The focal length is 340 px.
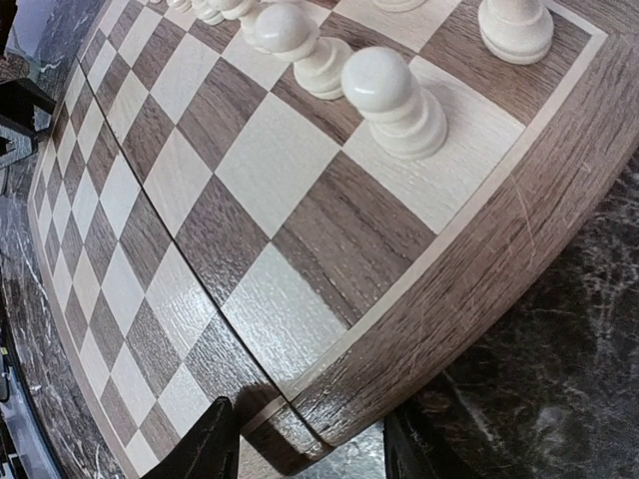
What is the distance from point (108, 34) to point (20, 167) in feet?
1.121

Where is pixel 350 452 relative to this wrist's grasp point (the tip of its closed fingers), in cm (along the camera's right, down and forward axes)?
(1.4, 2.1, 0.9)

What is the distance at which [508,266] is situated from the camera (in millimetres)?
63

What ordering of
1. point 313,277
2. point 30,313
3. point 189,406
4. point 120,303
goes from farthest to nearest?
point 30,313
point 120,303
point 189,406
point 313,277

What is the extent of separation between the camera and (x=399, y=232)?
2.98 inches

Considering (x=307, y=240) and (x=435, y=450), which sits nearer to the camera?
(x=435, y=450)

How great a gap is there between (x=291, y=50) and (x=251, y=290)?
64 mm

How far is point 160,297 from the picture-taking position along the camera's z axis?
0.117m

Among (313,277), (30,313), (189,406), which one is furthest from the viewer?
(30,313)

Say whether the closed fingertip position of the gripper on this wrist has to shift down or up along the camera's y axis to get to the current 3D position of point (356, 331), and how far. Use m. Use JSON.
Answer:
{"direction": "up", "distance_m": 0.030}

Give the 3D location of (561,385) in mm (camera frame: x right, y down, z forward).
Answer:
(69, 40, 71)

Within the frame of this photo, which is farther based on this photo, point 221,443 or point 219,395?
point 219,395

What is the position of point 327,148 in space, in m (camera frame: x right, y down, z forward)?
(0.005, -0.024, 0.085)

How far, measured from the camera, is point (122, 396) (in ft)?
0.441

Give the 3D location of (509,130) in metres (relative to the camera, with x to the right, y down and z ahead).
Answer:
(0.044, -0.024, 0.064)

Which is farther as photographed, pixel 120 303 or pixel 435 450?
pixel 120 303

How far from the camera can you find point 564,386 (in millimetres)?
70

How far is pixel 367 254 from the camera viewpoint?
3.12 inches

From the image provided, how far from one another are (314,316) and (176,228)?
0.060 meters

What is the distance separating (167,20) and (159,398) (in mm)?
166

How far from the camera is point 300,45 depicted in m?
0.068

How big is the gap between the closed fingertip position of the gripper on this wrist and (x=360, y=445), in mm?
25

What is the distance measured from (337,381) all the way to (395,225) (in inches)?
1.63

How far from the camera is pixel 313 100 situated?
0.287ft

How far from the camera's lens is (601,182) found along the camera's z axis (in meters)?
0.053

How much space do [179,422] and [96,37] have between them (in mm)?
242

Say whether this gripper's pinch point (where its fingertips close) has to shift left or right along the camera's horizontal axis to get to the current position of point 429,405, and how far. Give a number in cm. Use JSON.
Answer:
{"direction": "right", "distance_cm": 3.5}
